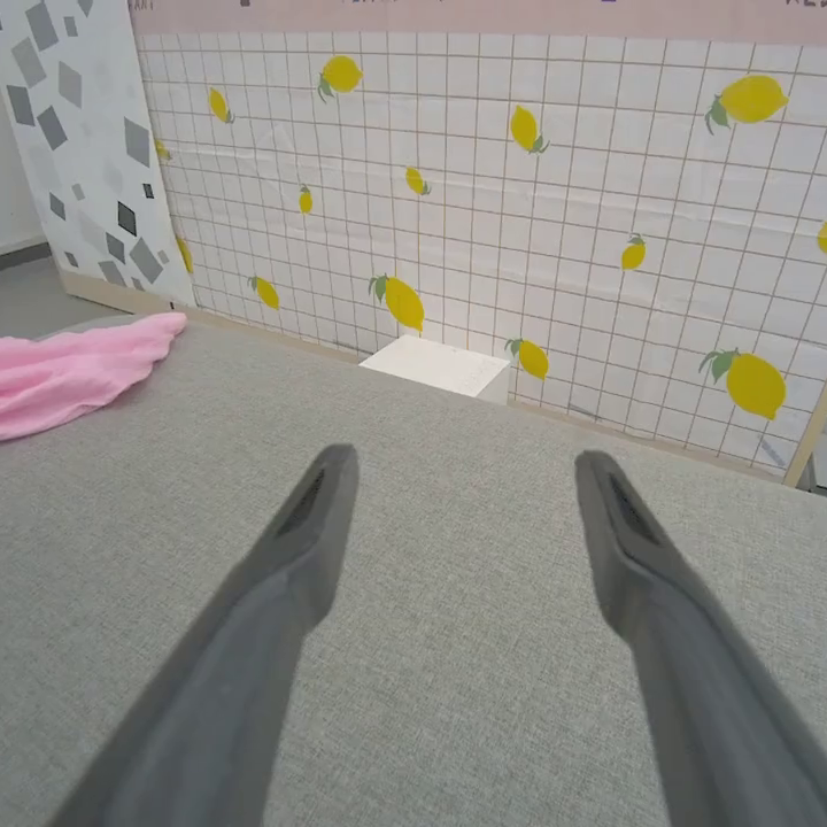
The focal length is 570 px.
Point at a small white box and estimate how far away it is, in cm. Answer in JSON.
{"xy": [417, 360], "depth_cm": 100.4}
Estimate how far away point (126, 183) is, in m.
1.248
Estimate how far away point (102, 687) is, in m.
0.233
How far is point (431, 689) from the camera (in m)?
0.235
